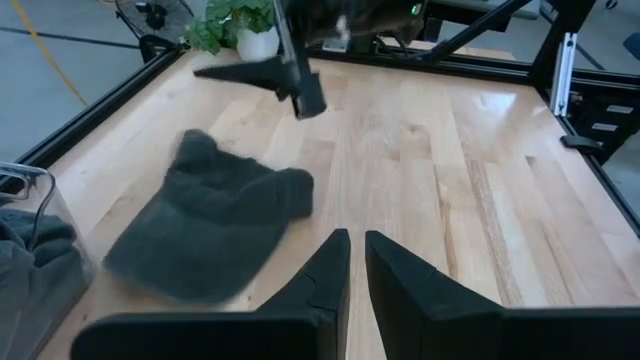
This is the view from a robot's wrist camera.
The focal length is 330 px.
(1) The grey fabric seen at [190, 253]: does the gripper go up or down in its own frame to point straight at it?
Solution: down
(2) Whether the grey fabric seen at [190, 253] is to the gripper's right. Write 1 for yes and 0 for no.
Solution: 0
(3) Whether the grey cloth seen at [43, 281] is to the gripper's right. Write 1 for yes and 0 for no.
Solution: 0
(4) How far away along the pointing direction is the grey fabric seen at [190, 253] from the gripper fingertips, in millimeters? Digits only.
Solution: 165
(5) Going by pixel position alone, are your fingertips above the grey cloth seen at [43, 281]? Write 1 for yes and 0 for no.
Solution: 1
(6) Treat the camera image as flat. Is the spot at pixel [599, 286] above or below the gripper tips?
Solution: below
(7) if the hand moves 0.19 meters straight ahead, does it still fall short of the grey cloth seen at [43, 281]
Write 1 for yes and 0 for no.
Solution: 0
